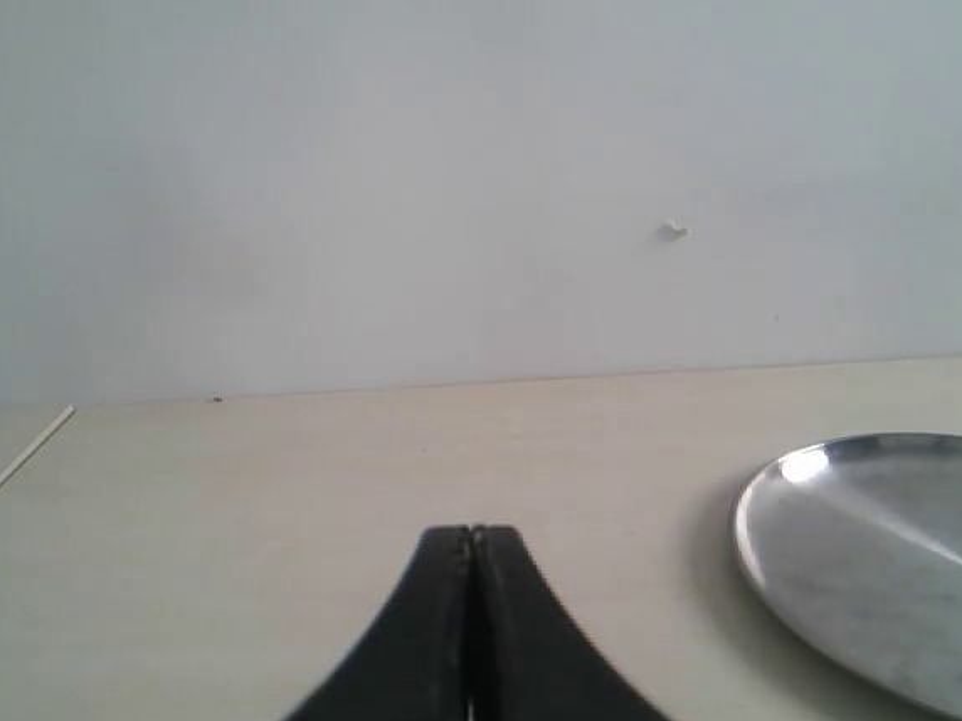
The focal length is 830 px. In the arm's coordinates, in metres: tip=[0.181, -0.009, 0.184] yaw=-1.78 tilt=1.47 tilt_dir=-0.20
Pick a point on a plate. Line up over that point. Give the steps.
Plate: at (890, 563)
Going straight down, the gripper lands: below the picture
Gap right in the picture ~ 0.214 m
Gap up in the picture ~ 0.262 m
Picture right, in the arm's axes = (cos(yaw), sin(yaw)) = (cos(-1.78), sin(-1.78)) = (-0.208, -0.978)
Picture up, in the arm's axes = (-sin(yaw), cos(yaw)) = (0.978, -0.208)
Move = gap right * picture right + gap up * picture up = 0.214 * (-0.208, -0.978) + 0.262 * (0.978, -0.208) = (0.212, -0.264) m
New position = tip + move = (0.181, -0.009) + (0.212, -0.264) = (0.393, -0.273) m
Distance to move = sqrt(0.212**2 + (-0.264)**2) = 0.339 m
Lined up to begin with (within 0.02 m)? 0.339 >= 0.02, so no
